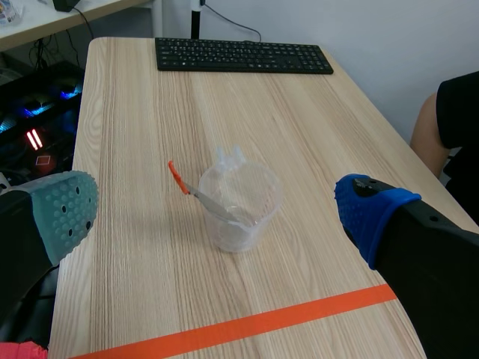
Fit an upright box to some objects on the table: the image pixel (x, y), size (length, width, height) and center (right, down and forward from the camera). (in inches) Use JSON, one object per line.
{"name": "clear plastic cup", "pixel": [248, 190], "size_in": [3.9, 3.7, 3.2], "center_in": [-0.3, 1.3, 14.4]}

